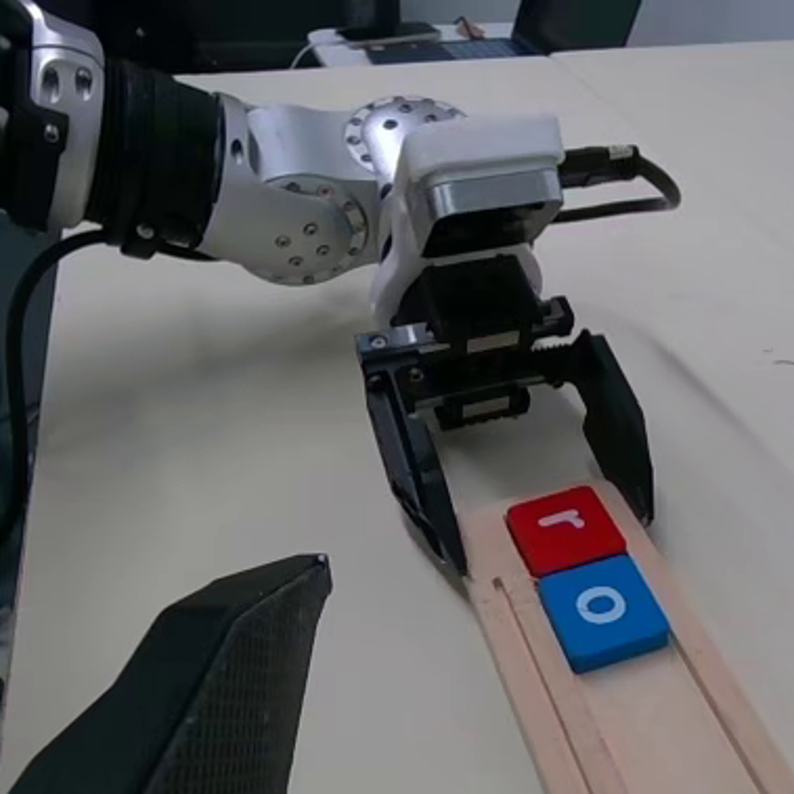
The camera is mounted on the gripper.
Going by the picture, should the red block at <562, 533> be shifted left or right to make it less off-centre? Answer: left
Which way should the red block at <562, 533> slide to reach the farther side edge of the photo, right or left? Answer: left
